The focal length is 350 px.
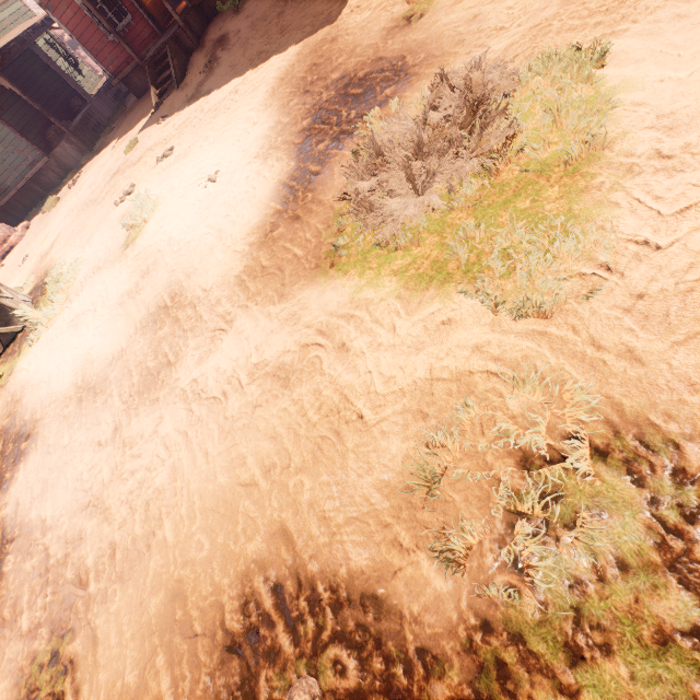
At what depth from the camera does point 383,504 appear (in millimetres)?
2109

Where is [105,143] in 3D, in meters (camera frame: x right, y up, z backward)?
(-10.05, 8.48, -14.39)

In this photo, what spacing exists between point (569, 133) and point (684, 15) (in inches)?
46.5

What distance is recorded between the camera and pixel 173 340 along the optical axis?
14.1 feet

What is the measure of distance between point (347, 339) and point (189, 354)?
7.01 feet

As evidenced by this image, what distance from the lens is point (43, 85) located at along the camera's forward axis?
16.3m

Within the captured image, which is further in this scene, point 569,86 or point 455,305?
point 569,86

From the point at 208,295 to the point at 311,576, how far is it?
327 centimetres

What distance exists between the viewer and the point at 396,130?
3.12 metres

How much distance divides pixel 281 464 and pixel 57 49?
26.3 meters

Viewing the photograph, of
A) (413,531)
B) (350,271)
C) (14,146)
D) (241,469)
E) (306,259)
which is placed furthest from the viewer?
(14,146)

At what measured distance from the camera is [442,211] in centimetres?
285

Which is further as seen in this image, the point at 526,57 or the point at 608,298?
the point at 526,57

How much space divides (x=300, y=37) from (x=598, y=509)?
30.0 feet

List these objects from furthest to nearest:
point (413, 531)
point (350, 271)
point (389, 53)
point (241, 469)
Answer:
point (389, 53), point (350, 271), point (241, 469), point (413, 531)

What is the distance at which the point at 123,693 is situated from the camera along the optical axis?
96.4 inches

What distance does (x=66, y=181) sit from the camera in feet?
50.6

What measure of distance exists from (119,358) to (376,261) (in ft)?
13.2

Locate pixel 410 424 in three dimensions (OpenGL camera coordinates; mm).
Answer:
(392, -484, -2260)

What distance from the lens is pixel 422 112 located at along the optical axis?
326 centimetres

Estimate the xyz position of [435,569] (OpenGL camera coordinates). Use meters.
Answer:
(0.45, -1.14, -1.82)

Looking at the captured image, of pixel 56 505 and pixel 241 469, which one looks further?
pixel 56 505

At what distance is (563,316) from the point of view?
2061mm
